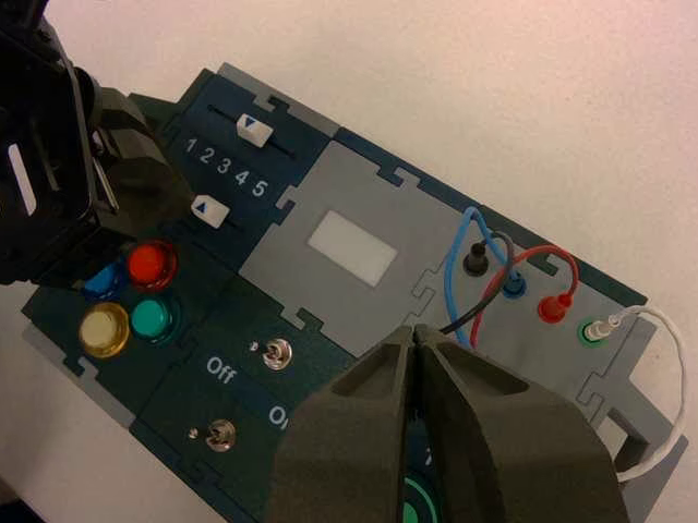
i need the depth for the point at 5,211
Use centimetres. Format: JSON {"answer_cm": 17.9}
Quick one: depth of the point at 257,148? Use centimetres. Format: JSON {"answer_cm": 29.6}
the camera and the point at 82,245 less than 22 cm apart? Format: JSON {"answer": true}
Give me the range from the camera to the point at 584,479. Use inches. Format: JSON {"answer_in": 2.7}
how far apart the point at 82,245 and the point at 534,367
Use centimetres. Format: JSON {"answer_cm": 20.9}
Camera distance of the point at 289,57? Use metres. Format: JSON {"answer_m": 0.418}
